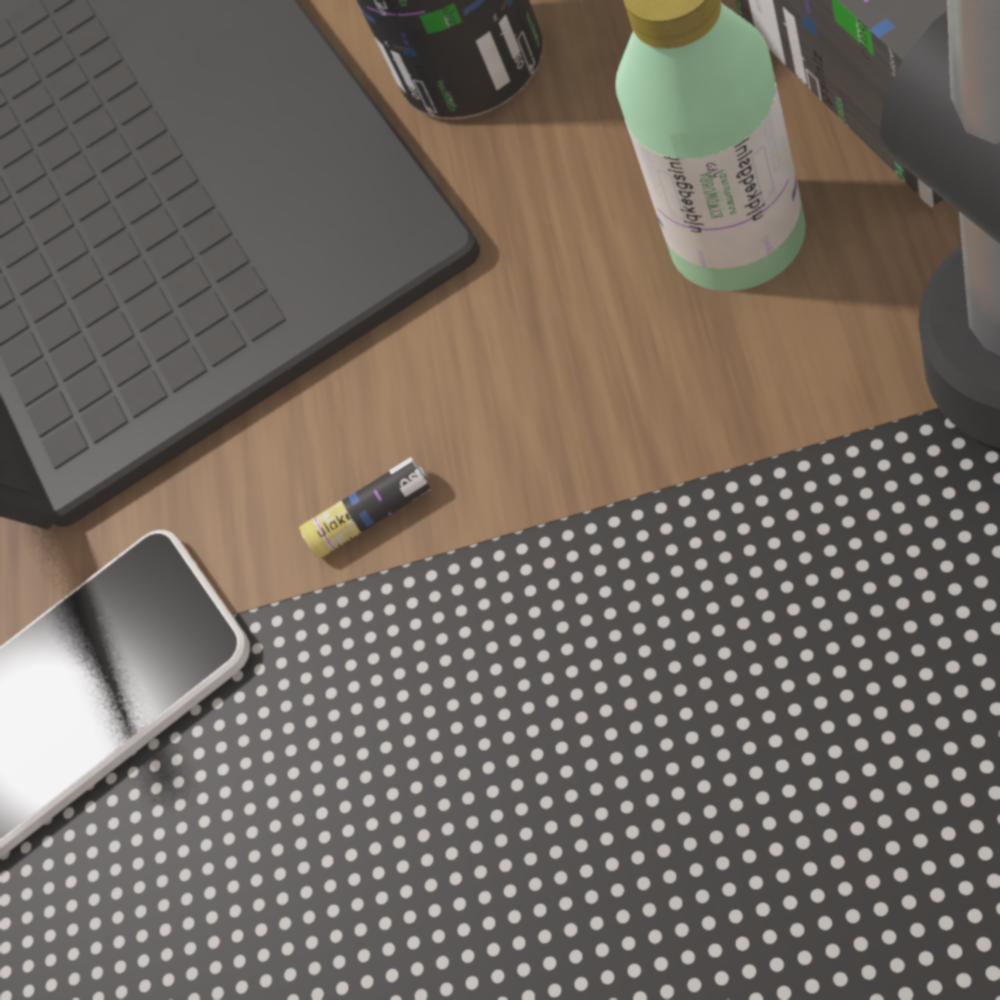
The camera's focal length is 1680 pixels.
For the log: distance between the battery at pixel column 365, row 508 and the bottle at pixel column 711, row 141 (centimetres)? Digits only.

18.4

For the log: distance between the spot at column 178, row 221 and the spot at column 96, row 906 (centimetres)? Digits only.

29.5

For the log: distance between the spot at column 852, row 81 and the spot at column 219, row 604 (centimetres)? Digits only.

30.8

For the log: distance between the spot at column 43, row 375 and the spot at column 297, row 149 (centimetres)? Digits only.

14.5

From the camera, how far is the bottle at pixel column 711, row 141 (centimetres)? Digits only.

56.6

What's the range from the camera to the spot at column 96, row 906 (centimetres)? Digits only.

59.6

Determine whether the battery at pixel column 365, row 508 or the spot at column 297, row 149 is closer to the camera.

battery at pixel column 365, row 508

